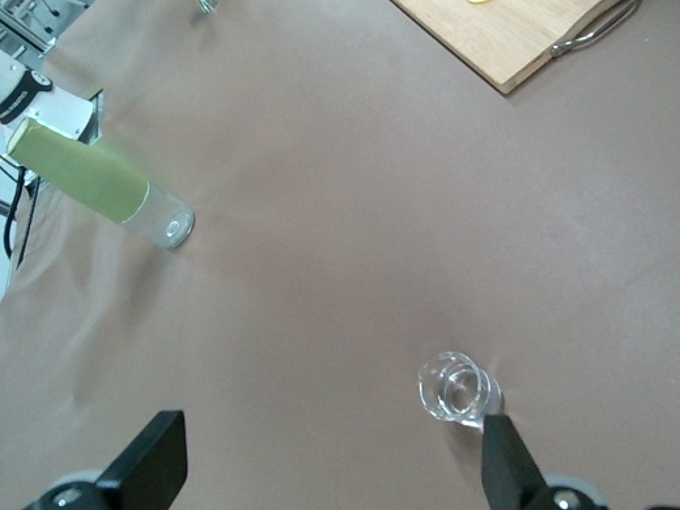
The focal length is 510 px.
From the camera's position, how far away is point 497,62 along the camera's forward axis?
0.519 metres

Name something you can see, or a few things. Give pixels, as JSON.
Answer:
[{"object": "small glass", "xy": [455, 387]}]

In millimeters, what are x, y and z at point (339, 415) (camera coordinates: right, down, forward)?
(0, 146, 467)

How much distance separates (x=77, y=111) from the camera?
1102mm

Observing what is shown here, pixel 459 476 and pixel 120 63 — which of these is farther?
pixel 120 63

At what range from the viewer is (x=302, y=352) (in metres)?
0.523

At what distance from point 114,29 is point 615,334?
4.678 feet

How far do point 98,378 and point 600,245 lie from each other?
2.094 ft

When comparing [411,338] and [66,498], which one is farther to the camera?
[411,338]

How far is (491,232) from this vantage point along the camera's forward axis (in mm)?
458

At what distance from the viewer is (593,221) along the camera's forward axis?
16.01 inches

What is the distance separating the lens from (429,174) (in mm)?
529

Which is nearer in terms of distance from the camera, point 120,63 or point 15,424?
point 15,424

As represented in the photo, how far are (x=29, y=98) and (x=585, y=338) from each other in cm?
110.1

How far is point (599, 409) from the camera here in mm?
348

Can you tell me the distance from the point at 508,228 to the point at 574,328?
111 mm

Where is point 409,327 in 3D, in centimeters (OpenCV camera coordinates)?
(6.5, 6.6, 46.3)

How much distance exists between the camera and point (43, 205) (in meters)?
1.060
